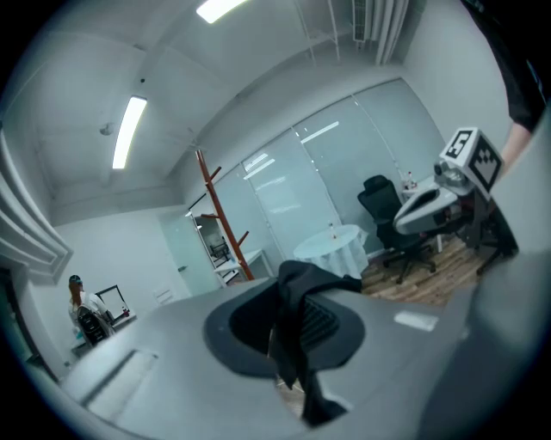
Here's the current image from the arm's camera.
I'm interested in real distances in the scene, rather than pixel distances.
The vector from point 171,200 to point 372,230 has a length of 432.5 centimetres.
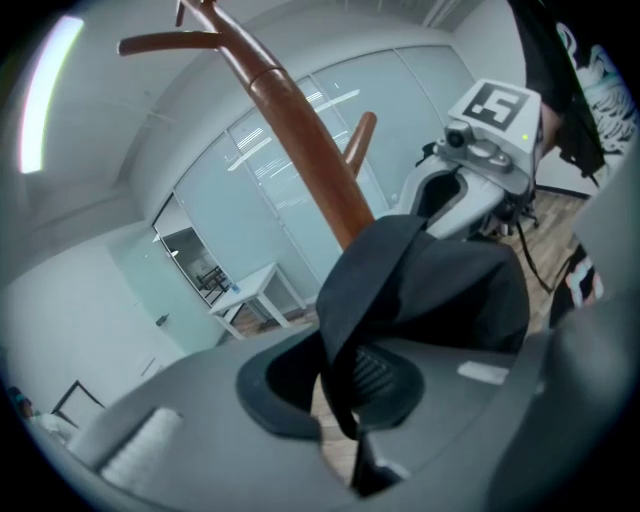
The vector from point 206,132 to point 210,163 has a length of 40.6 centimetres.
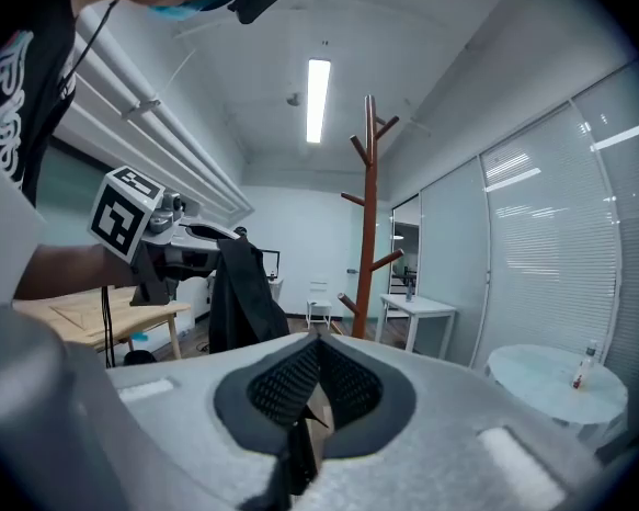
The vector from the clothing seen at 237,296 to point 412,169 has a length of 324.8 centimetres.
